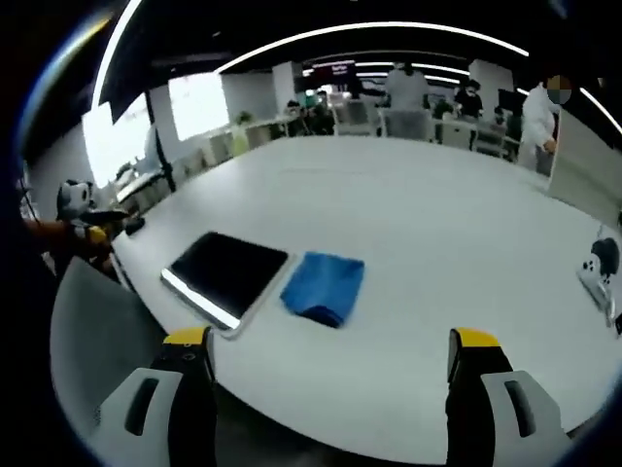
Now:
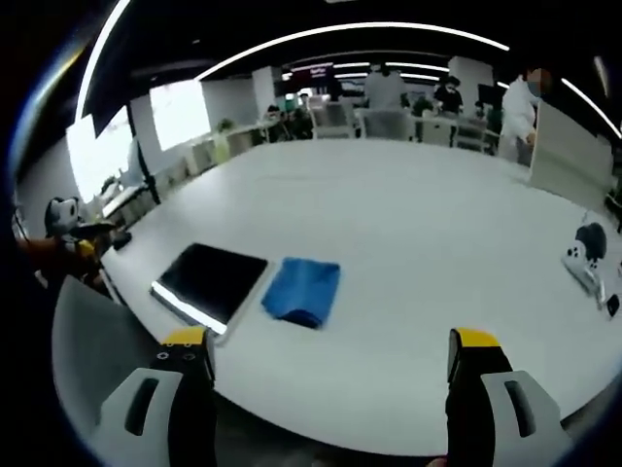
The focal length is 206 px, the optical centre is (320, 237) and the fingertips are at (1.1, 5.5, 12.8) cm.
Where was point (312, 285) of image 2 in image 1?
[336, 281]
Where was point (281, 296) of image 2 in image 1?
[301, 291]
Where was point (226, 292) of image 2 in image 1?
[242, 284]
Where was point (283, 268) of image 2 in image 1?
[304, 261]
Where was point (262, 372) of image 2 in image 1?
[277, 370]
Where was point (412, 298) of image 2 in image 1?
[435, 299]
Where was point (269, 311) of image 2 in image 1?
[288, 306]
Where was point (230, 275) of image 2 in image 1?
[247, 267]
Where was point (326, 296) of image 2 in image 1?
[349, 293]
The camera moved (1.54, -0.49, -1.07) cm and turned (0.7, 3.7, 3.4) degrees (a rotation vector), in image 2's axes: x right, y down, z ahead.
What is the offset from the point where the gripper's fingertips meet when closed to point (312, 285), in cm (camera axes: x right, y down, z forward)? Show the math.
In image 1: (336, 281)
Lens distortion: too large to triangulate
Estimated depth ≈ 26.1 cm
Right of the camera = (x - centre x) · depth / focal length = (312 - 320) · 26.1 / 206 = -1.0 cm
Down from the camera = (y - centre y) · depth / focal length = (285 - 237) · 26.1 / 206 = 6.1 cm
Offset = (right, down, depth) - fingertips = (-1.0, 6.1, 26.1) - (1.1, 5.5, 12.8) = (-2.1, 0.6, 13.3) cm
Between the fingers? no
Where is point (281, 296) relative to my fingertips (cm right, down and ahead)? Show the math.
In image 1: (301, 291)
Lens distortion: too large to triangulate
Estimated depth ≈ 26.0 cm
Right of the camera ≈ -5.2 cm
Down from the camera ≈ 7.7 cm
Offset = (right, down, depth) - fingertips = (-5.2, 7.7, 26.0) - (1.1, 5.5, 12.8) = (-6.3, 2.2, 13.2) cm
Between the fingers? no
